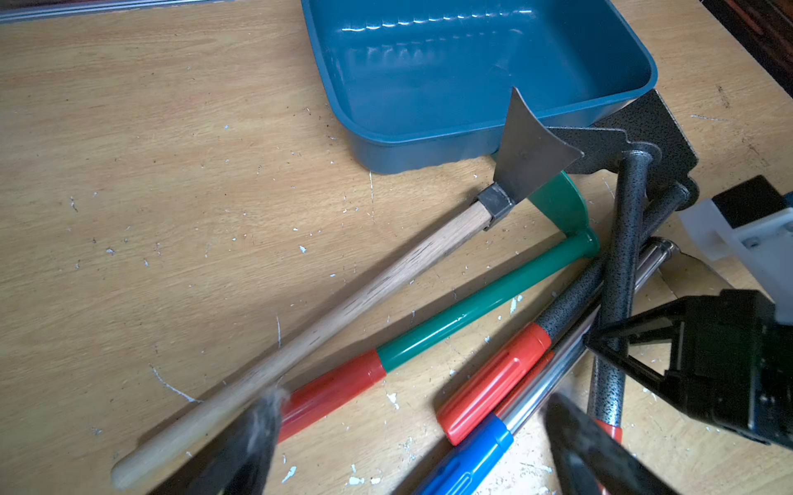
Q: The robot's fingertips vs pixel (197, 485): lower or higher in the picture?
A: higher
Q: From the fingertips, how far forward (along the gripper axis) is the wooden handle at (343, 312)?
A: approx. 123 millimetres
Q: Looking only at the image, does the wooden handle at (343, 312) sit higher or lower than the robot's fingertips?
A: higher
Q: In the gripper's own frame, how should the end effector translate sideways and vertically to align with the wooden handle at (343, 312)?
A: left: 50 millimetres; down: 61 millimetres
